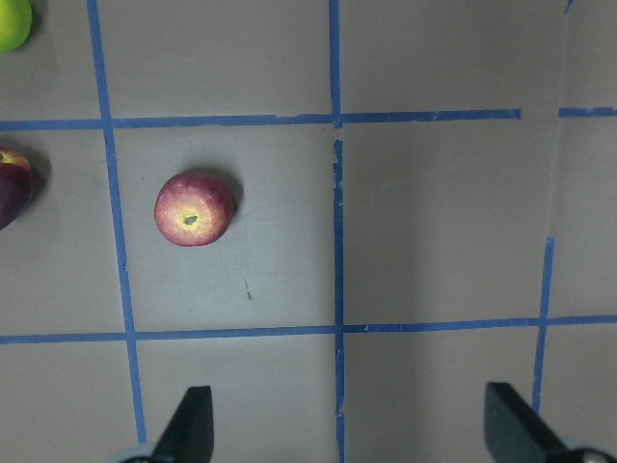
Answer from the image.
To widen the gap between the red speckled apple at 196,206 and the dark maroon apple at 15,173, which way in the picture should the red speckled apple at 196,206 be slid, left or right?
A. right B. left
A
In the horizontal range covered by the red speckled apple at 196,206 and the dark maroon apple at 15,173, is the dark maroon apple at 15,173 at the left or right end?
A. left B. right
A
